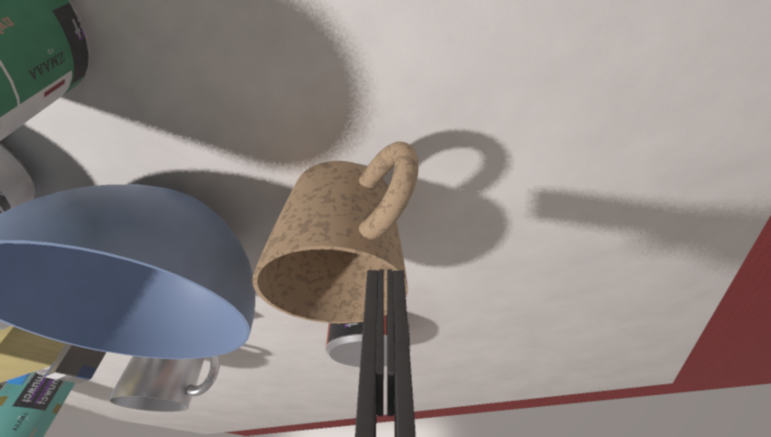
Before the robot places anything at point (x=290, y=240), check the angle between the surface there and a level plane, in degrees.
86°
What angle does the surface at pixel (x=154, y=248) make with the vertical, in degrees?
3°
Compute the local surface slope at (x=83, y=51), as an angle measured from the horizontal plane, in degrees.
89°
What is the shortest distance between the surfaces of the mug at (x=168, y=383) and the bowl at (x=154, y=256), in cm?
13.4 cm
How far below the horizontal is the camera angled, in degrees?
42°
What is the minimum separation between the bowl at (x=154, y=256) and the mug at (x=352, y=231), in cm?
1.3 cm
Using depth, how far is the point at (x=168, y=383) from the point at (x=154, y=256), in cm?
26.8 cm
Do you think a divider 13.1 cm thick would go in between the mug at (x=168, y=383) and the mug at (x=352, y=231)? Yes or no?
Yes
